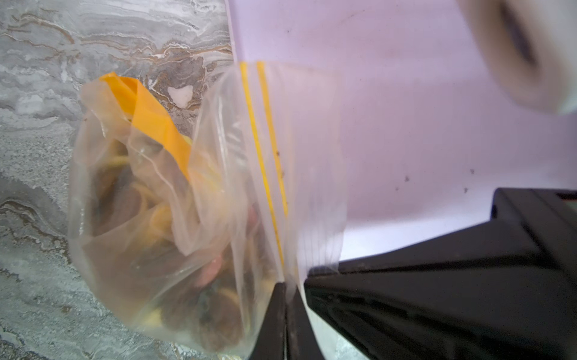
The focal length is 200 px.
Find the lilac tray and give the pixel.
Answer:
(421,124)

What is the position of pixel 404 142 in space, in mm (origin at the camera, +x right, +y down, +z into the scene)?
(93, -25, 159)

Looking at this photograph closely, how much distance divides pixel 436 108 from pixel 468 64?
0.041 m

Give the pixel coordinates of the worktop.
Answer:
[38, 124]

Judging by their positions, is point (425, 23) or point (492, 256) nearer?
point (492, 256)

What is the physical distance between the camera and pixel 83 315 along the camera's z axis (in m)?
0.165

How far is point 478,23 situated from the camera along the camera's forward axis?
16.0 cm

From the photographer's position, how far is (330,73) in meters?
0.162

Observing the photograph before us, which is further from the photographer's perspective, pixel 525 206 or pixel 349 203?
pixel 349 203

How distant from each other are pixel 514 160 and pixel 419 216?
0.275 feet

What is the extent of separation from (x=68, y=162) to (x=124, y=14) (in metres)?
0.126

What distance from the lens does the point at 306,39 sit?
0.163m

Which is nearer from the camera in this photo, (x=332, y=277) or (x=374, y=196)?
(x=332, y=277)

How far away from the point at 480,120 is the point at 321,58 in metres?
0.132

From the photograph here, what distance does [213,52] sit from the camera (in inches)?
6.62

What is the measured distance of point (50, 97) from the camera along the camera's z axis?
0.559 ft

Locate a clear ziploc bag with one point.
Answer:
[218,130]

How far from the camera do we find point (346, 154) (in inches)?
6.29

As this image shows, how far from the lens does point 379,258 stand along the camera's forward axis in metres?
0.083

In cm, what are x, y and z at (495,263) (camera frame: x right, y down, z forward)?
(6.5, 2.5, 6.2)
